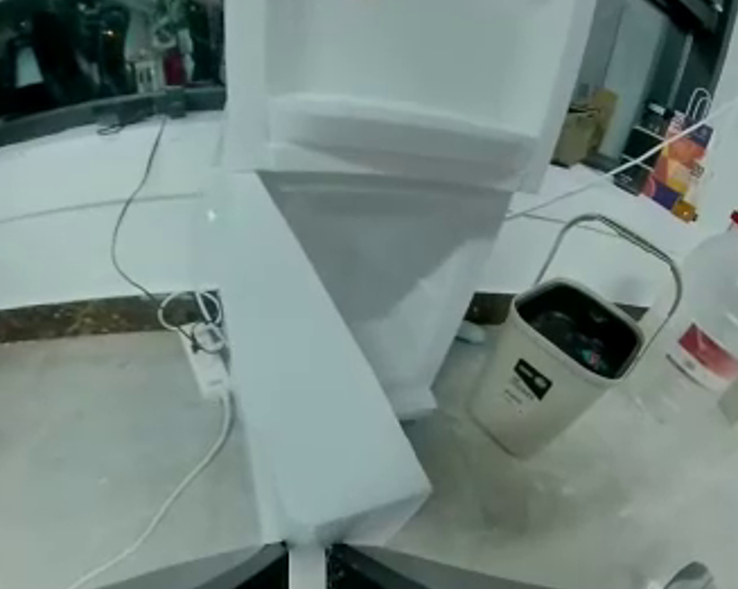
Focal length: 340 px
camera depth of the point at (x=576, y=274) = 846 mm
real distance the point at (x=554, y=283) to the point at (x=468, y=102) = 442 mm
the point at (x=256, y=529) z distance from camera = 364 mm
the point at (x=19, y=348) camera range = 502 mm
estimated 3D distance, the point at (x=520, y=129) to the point at (x=19, y=348) = 944 mm
camera depth of the point at (x=468, y=102) = 309 mm
the point at (x=554, y=283) distance from lens = 637 mm
the point at (x=520, y=129) observed depth = 313 mm
